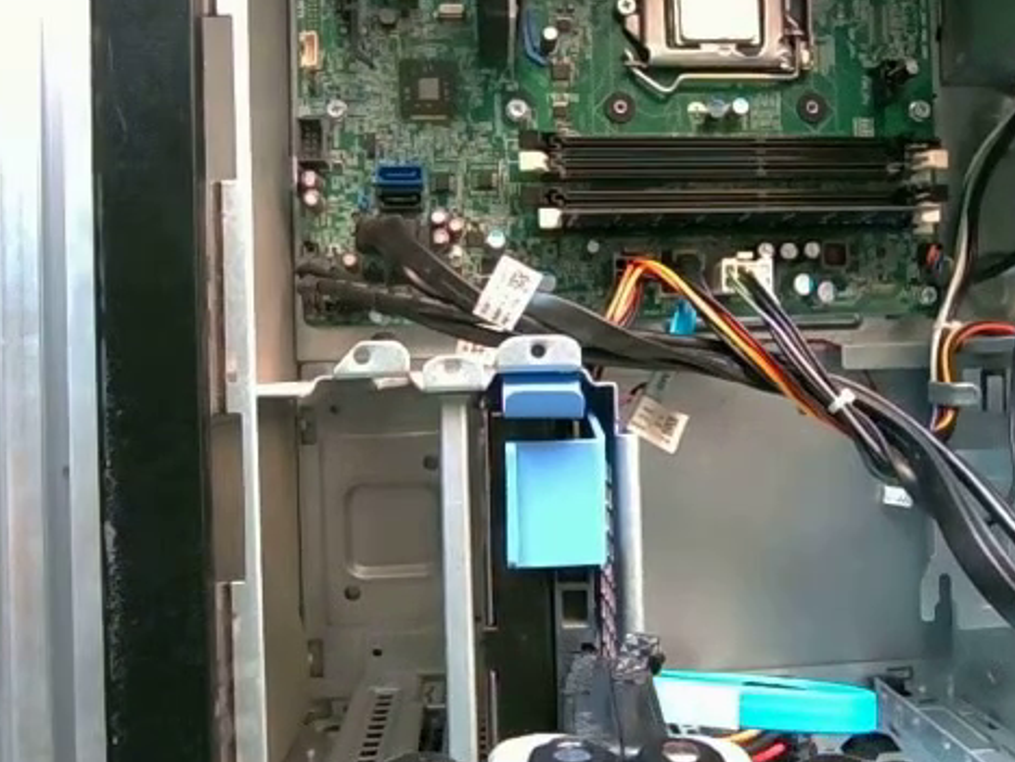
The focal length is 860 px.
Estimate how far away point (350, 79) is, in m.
0.311
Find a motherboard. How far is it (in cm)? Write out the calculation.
Location: (593, 48)
Opposite edges: (298, 74), (931, 74)
Size in pixels = 931 - 298 = 633 px
True size: about 24.1 cm
Depth = focal length * true size / size in pixels = 860 * 24.1 / 633 = 32.7 cm
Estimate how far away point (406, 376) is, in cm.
17.5
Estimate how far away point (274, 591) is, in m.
0.272
